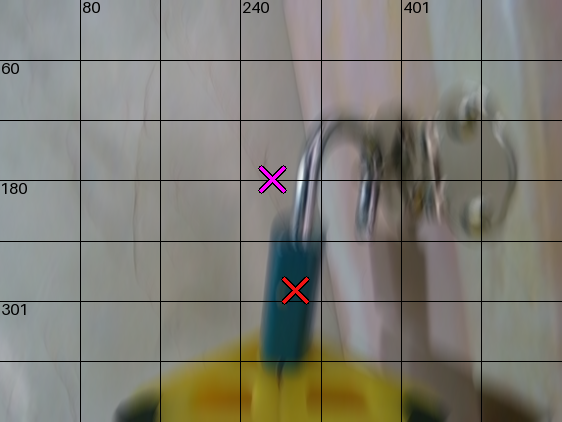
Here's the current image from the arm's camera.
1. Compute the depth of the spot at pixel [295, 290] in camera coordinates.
7.0 centimeters.
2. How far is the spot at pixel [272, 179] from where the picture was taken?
13.0 centimeters.
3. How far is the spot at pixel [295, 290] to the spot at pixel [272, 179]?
6.5 centimeters.
